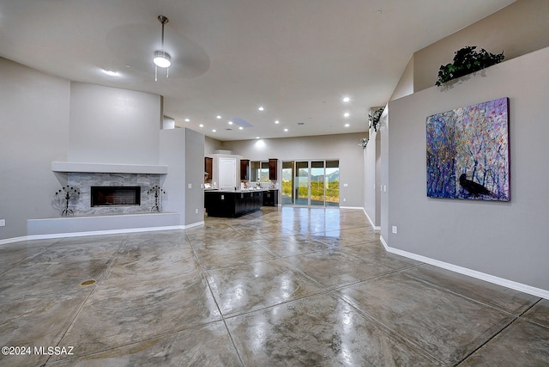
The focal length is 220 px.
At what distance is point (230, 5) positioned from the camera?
3008mm

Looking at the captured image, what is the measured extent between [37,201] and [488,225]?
8.24 m

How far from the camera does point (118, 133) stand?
585 cm

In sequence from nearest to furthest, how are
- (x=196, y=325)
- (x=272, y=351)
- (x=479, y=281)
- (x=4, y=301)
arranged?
(x=272, y=351)
(x=196, y=325)
(x=4, y=301)
(x=479, y=281)

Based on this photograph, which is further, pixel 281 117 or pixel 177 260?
pixel 281 117

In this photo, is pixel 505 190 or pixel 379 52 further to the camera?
pixel 379 52

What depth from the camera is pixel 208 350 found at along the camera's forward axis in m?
1.70

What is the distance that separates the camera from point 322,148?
1133 cm

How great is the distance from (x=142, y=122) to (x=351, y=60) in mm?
5431

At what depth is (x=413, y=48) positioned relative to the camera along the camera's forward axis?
13.0 ft

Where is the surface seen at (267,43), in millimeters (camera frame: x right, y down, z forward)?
(-126, -2411, 3850)

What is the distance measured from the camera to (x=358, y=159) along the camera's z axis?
1069 cm

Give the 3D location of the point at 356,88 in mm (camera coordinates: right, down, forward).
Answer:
(2093, -2432, 5703)

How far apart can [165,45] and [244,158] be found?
28.2 ft

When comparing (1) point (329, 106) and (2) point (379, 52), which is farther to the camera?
(1) point (329, 106)

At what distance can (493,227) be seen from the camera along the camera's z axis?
114 inches

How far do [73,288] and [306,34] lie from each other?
4.78 meters

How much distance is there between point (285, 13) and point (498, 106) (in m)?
3.05

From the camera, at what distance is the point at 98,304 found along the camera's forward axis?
234cm

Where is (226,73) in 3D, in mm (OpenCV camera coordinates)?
(-1059, -2442, 4965)

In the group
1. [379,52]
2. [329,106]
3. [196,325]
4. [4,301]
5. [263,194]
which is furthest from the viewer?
[263,194]

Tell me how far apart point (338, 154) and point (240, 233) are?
7.27 metres

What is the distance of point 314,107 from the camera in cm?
723
